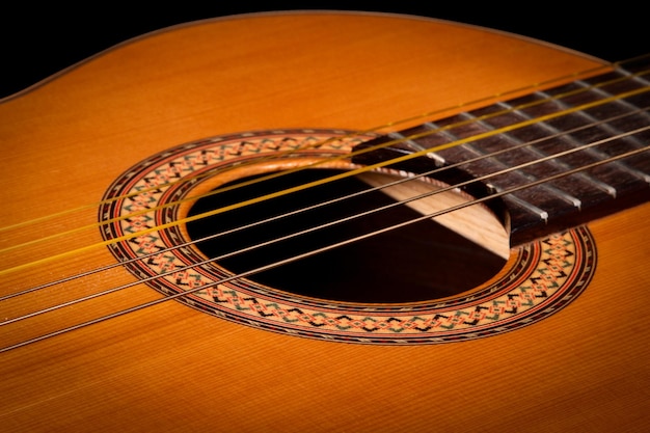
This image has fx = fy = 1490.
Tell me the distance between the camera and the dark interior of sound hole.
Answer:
~39.2cm
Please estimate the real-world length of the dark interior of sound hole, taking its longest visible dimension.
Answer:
~8.2cm
